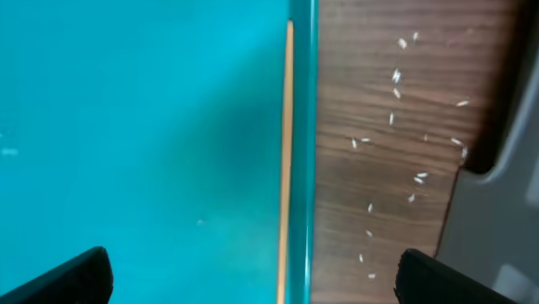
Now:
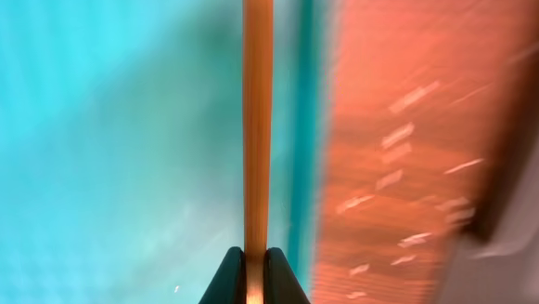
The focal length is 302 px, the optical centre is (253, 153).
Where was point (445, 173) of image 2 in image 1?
[443, 110]
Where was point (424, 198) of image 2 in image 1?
[424, 136]
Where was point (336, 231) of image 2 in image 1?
[342, 170]
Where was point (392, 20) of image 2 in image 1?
out of view
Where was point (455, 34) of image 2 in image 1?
out of view
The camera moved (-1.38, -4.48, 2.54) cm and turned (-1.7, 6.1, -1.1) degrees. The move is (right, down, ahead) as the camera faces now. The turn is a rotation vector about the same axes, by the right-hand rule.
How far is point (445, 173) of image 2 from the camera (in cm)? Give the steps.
In image 1: (443, 110)
Lens distortion: small
Without the rotation = (443, 110) rotated by (1.7, -6.1, 1.1) degrees = (402, 107)
Disparity in y = 107 - 173 = -66 px
Pixels from centre = 107 - 153 = -46 px
Depth = (focal length × move down - pixels from centre × move ahead) / disparity = (302 × (-4.48) - (-46) × 2.54) / (-66) = (-1352.96 - (-116.84)) / (-66) = -1236.12 / (-66) = 18.7 cm
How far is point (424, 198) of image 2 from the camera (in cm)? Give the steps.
In image 1: (424, 136)
Lens distortion: small
Without the rotation = (424, 136) rotated by (1.7, -6.1, 1.1) degrees = (384, 131)
Disparity in y = 131 - 198 = -67 px
Pixels from centre = 131 - 153 = -22 px
Depth = (focal length × move down - pixels from centre × move ahead) / disparity = (302 × (-4.48) - (-22) × 2.54) / (-67) = (-1352.96 - (-55.88)) / (-67) = -1297.08 / (-67) = 19.4 cm
